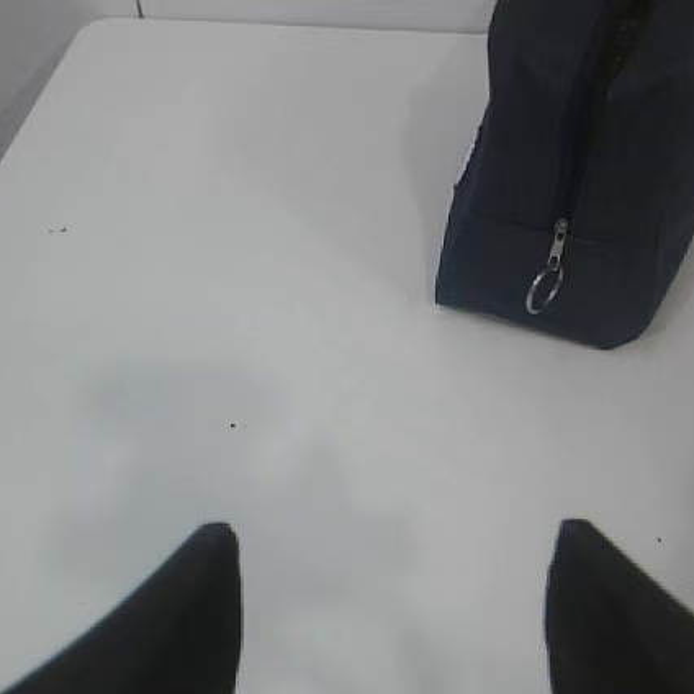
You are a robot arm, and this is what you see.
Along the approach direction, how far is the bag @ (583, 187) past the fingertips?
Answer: 24.4 cm ahead.
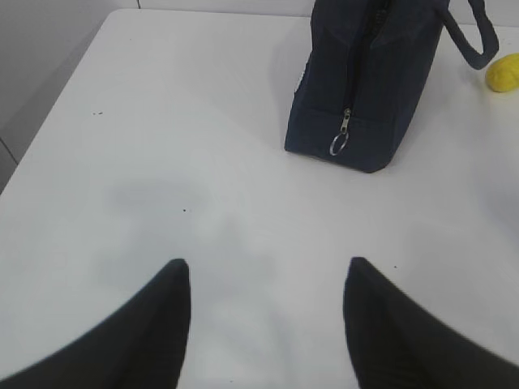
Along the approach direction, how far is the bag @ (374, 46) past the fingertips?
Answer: 22.6 cm ahead.
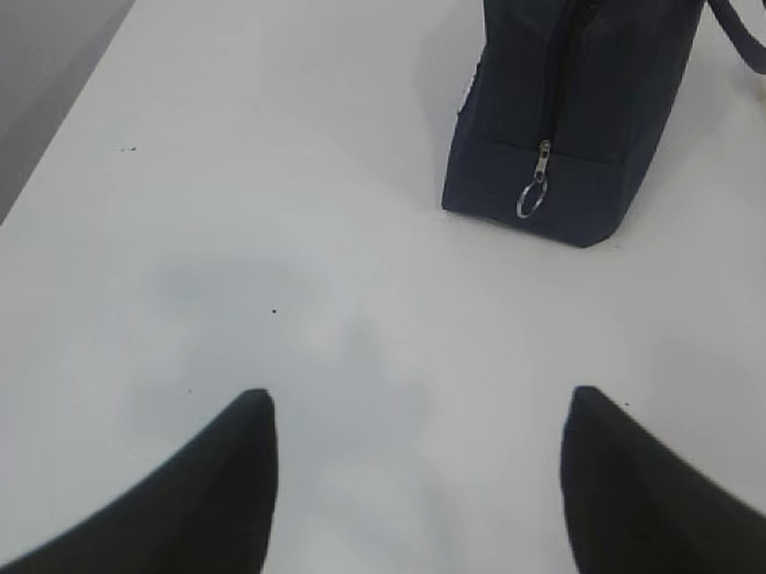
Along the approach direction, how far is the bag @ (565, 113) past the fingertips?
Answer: 24.4 cm ahead.
